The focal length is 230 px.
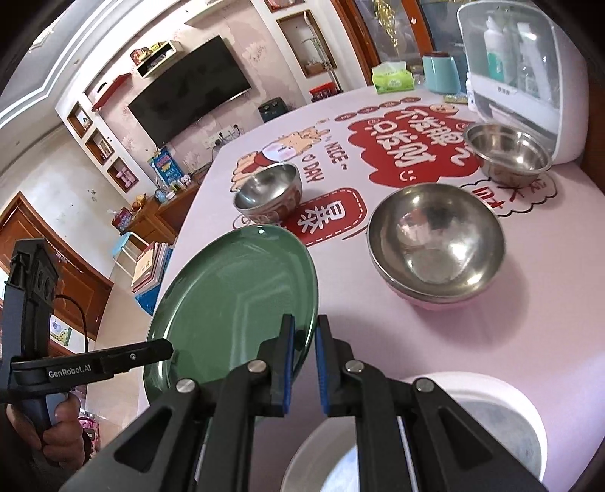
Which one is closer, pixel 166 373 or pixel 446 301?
pixel 446 301

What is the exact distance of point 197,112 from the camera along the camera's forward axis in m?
1.61

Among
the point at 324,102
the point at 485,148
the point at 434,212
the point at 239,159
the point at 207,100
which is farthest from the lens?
the point at 207,100

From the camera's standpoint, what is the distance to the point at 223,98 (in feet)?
5.12

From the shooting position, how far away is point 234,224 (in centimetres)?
40.7

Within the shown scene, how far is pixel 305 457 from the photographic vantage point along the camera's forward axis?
135mm

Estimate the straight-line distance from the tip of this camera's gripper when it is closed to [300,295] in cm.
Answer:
1.8

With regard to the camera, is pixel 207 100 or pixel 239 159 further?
pixel 207 100

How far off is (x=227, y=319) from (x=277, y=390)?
10.7 centimetres

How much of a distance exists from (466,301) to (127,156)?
2.74 m

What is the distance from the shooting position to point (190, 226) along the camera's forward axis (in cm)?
49.1

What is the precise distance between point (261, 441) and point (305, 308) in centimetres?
16.0

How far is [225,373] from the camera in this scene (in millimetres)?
139

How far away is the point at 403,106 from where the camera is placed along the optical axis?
464 millimetres

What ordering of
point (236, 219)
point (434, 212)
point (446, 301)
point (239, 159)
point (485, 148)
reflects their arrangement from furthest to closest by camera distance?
1. point (239, 159)
2. point (236, 219)
3. point (485, 148)
4. point (434, 212)
5. point (446, 301)

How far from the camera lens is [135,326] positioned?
1.66 metres

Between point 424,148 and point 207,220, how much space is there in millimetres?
456

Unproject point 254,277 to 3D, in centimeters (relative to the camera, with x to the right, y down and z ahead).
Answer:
(-3.6, 1.3, 16.9)

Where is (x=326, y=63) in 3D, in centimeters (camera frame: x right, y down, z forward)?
(17.7, -154.3, 131.8)

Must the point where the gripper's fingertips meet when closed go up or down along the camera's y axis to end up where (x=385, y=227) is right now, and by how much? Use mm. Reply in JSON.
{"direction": "up", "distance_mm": 66}

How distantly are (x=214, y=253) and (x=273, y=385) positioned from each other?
160 millimetres

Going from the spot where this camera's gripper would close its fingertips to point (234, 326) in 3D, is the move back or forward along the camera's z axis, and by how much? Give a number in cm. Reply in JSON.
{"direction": "forward", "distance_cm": 2.8}

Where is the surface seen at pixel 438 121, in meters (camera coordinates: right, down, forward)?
(0.291, -0.302, 0.371)

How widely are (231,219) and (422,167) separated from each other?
0.35 metres

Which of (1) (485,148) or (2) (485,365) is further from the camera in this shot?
(1) (485,148)

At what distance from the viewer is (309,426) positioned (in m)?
0.17

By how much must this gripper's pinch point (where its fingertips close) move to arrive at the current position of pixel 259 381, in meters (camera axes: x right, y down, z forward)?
(-0.017, 0.006, -0.057)
